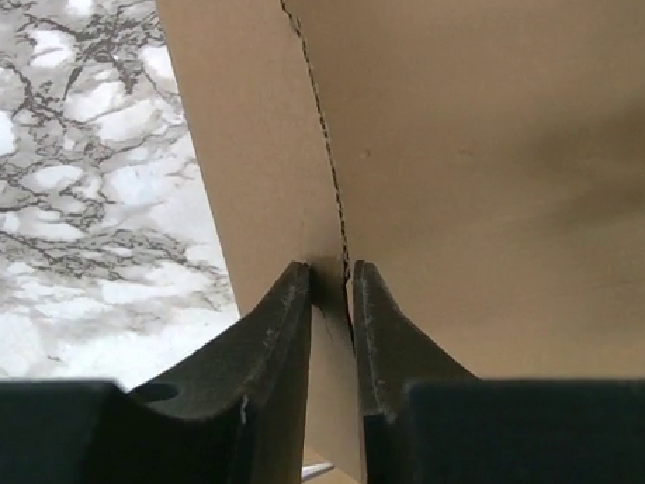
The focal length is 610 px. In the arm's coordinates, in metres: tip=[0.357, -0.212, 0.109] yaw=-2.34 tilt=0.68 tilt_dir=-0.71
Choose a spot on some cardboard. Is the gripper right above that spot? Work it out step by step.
Cardboard: pixel (470, 27)
Where the gripper would land: (353, 200)
Offset right in the image ≈ 0.043 m
Offset up in the image ≈ 0.066 m
Image right, in the arm's axes = (cos(yaw), sin(yaw)) = (cos(-2.34), sin(-2.34)) = (-0.696, -0.718)
Image up, in the arm's axes = (-sin(yaw), cos(yaw)) = (0.718, -0.696)
Move = offset right × image right + offset up × image up = 0.043 × (-0.696, -0.718) + 0.066 × (0.718, -0.696) = (0.017, -0.077) m
New position = tip + move = (0.357, -0.212) + (0.017, -0.077) = (0.374, -0.289) m
Distance to move = √(0.017² + (-0.077)²) = 0.079 m
Lined up (within 0.02 m)? 0.079 ≥ 0.02, so no
